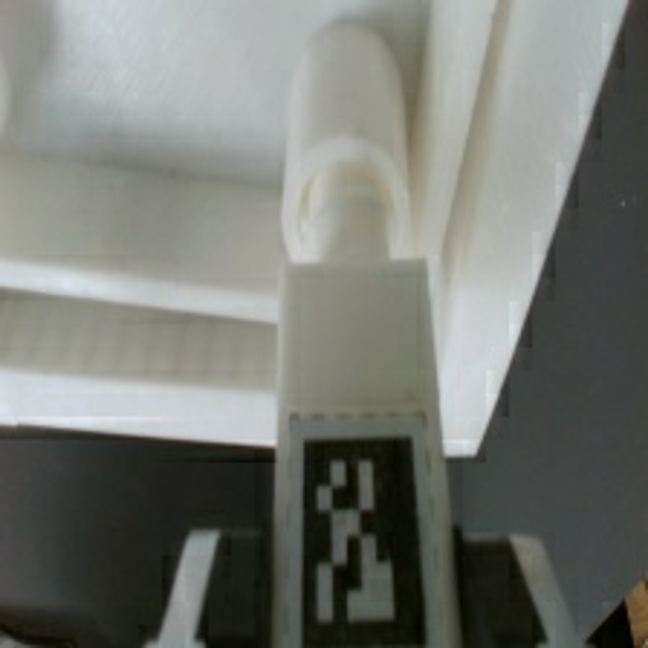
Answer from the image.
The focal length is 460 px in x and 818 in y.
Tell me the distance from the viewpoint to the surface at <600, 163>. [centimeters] Around 14cm
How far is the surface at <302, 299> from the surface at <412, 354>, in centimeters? Around 2cm
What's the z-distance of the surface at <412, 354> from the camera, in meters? Around 0.08m
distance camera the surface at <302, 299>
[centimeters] Around 8cm
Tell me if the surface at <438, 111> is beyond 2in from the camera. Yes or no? Yes
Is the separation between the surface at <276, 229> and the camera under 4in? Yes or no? No
